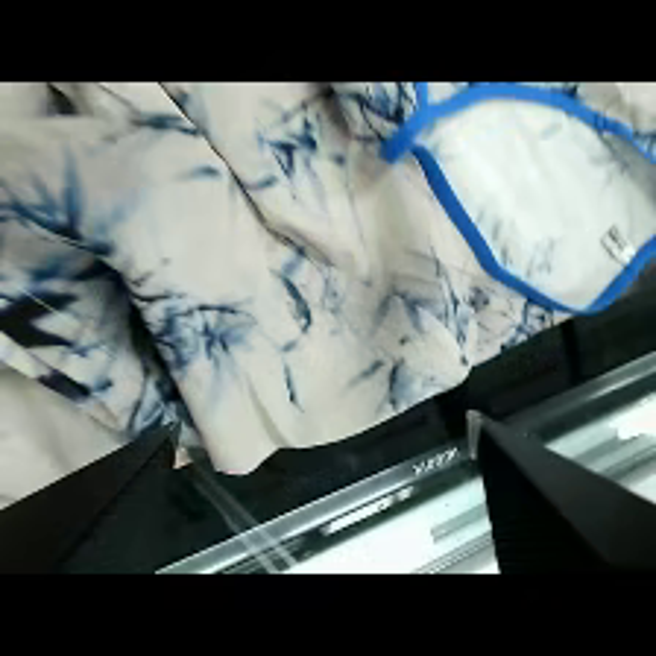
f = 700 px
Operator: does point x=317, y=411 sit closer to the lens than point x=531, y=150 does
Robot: yes
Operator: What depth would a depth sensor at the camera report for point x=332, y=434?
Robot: 30.2cm
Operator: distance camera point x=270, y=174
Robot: 28.3cm
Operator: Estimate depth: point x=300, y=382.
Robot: 29.3cm
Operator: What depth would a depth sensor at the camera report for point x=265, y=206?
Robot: 28.0cm
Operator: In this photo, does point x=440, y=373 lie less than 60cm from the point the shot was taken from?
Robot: yes
